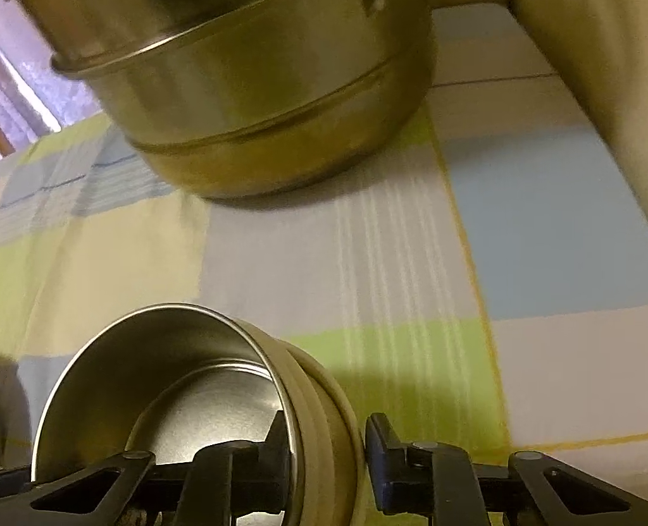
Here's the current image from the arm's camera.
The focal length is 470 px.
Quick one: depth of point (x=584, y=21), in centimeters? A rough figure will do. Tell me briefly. The distance from the camera to point (x=584, y=21) is 29 cm.
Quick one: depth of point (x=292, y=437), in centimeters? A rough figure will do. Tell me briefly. The distance from the camera to point (x=292, y=437) is 11 cm.
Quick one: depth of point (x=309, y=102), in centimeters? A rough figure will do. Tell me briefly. The distance from the camera to point (x=309, y=102) is 27 cm.
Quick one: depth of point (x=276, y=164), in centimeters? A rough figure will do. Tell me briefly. The distance from the camera to point (x=276, y=164) is 30 cm.
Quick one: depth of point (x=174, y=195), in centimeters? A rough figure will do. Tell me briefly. The distance from the camera to point (x=174, y=195) is 39 cm.
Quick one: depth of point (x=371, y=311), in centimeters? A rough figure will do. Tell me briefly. The distance from the camera to point (x=371, y=311) is 27 cm.
